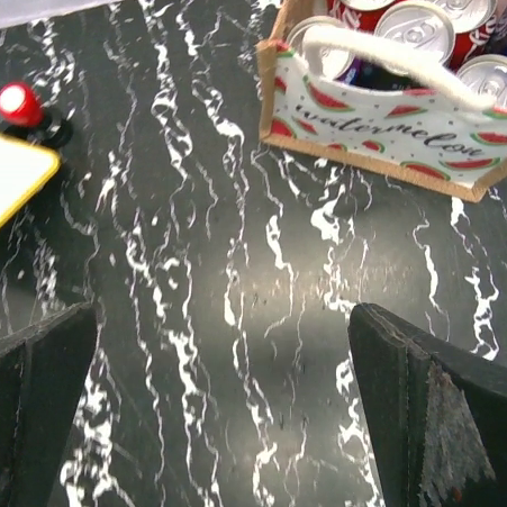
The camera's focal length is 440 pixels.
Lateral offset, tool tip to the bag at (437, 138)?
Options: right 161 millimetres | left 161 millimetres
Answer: right 161 millimetres
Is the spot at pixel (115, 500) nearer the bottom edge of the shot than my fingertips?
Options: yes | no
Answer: yes
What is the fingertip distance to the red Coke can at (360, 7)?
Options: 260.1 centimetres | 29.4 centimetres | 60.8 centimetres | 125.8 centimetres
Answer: 29.4 centimetres
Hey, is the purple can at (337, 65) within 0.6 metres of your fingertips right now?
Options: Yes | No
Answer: Yes
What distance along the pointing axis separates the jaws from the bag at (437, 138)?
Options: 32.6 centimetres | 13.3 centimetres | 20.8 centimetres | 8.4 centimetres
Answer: 20.8 centimetres
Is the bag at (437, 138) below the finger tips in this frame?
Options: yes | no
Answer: no
